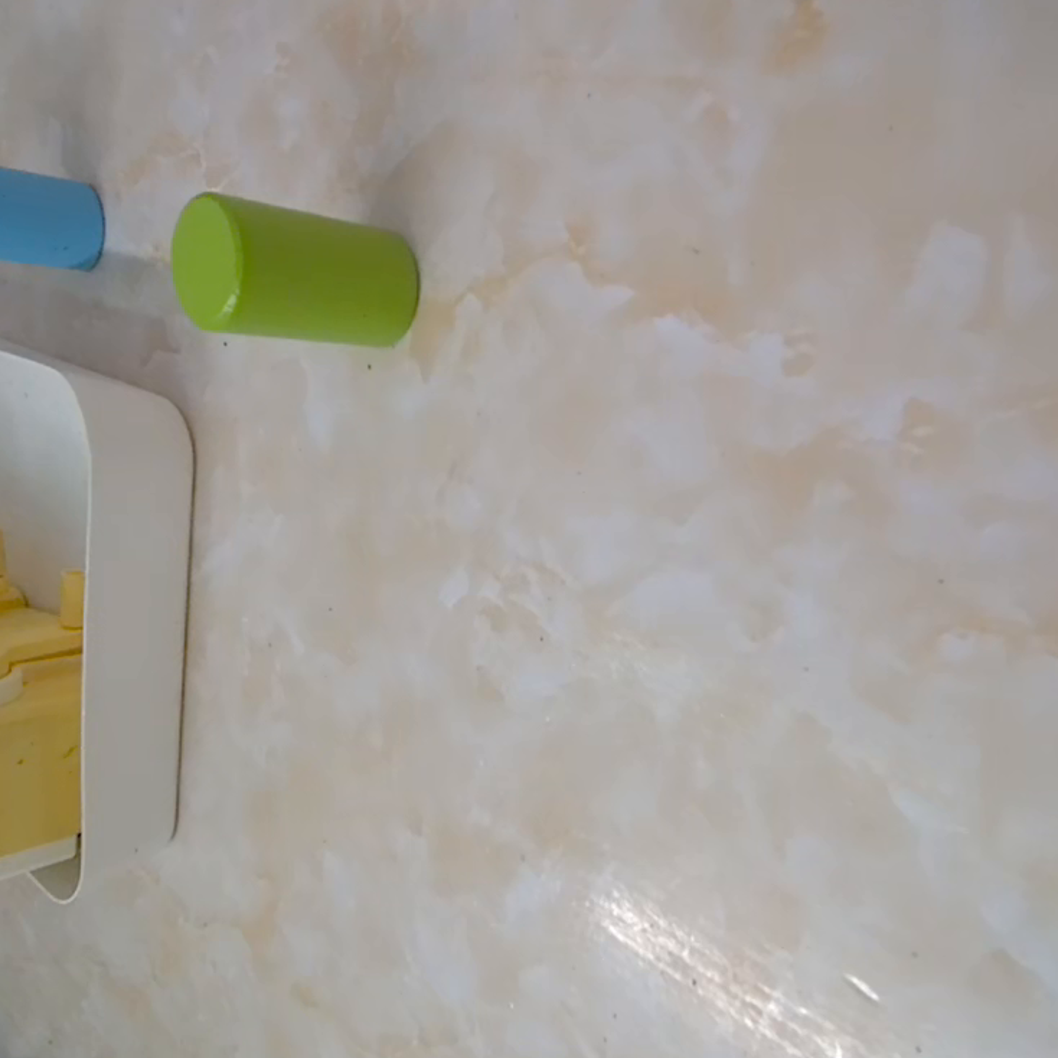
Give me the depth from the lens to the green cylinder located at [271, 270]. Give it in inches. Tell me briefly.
I'd estimate 8.9 inches.
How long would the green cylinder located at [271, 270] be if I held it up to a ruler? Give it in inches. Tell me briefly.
Maybe 2.4 inches.
